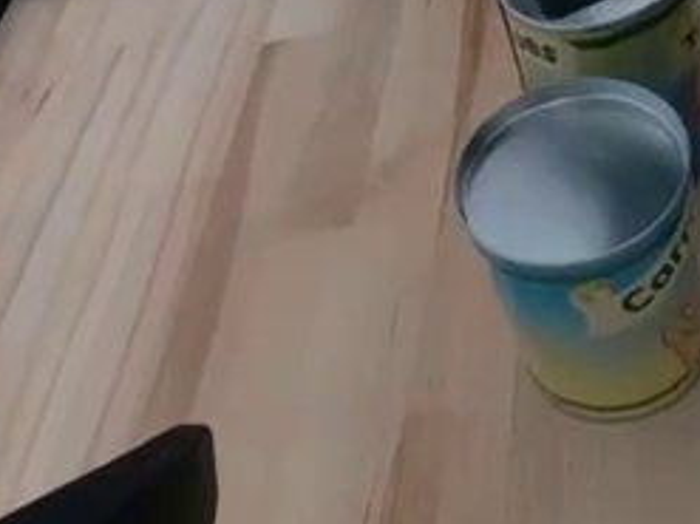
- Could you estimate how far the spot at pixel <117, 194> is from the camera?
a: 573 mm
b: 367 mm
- a
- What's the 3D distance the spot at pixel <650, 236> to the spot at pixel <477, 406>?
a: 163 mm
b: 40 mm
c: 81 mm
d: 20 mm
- a
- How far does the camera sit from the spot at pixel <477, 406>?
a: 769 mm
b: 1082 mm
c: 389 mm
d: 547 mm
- c
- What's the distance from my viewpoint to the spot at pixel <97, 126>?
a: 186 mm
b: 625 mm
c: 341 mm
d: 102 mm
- b
